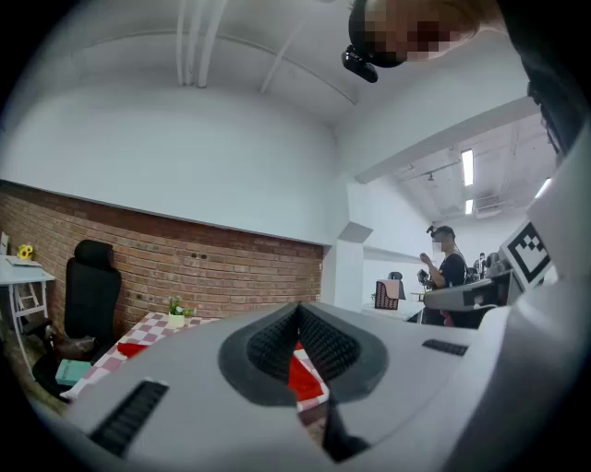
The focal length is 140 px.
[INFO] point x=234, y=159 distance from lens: 37 inches.
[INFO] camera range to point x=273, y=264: 45 inches.
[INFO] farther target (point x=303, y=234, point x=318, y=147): Point x=318, y=147.
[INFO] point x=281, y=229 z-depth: 42 inches.
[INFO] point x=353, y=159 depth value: 53 inches.
